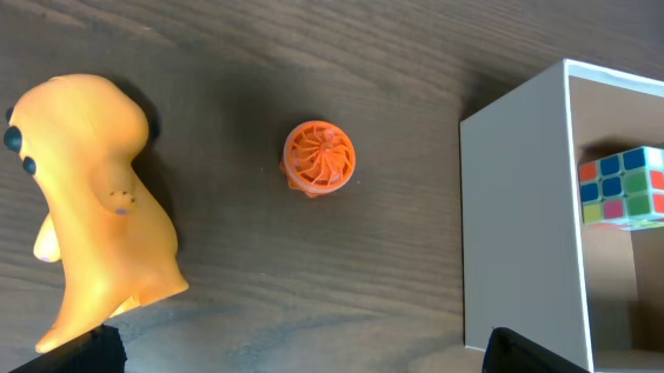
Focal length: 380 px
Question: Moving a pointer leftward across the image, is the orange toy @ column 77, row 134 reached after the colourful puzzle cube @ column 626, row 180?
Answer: yes

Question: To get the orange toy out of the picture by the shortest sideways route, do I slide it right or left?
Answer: left

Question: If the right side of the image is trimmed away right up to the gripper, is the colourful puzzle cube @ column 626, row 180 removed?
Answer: yes

